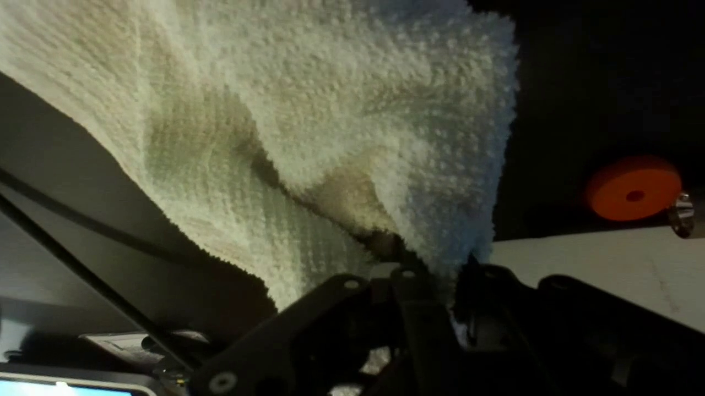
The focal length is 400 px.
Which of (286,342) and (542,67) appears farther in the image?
(542,67)

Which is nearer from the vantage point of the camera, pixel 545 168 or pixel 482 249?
pixel 482 249

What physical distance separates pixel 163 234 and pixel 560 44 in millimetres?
255

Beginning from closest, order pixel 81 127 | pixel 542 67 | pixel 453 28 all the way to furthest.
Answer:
pixel 453 28 < pixel 542 67 < pixel 81 127

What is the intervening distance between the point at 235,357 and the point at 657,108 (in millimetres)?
183

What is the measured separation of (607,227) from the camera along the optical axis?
223 millimetres

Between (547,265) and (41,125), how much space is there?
290 millimetres

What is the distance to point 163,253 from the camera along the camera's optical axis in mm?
293

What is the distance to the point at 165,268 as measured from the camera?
312 mm

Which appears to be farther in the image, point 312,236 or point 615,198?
point 615,198

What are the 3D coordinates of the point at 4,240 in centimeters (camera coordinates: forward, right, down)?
(30.1, -26.0, 3.0)

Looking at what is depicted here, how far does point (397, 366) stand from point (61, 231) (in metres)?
0.293

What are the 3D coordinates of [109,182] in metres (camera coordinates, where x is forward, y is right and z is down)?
(0.239, -0.144, -0.010)

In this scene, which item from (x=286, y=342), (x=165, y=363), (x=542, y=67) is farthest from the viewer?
(x=165, y=363)

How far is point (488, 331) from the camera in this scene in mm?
120

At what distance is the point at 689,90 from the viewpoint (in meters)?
0.158

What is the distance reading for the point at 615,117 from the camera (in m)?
0.170

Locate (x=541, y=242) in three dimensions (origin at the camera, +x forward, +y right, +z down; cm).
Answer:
(23.8, 11.0, 2.5)

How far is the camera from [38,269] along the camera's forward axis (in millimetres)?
331

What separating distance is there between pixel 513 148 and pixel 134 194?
0.705 feet

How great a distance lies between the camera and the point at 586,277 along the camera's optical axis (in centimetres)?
24.2

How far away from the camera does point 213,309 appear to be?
0.357 meters

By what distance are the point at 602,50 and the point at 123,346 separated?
0.491 m
